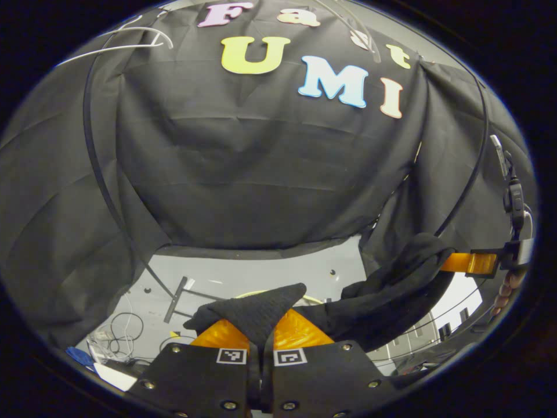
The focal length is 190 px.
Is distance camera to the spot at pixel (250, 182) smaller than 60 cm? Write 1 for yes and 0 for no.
0

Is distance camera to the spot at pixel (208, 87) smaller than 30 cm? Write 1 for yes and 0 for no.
0

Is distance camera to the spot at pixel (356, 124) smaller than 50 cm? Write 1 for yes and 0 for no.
0

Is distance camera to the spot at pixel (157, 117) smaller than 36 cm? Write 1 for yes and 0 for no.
0

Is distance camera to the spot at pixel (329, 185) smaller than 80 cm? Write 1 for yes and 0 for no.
0

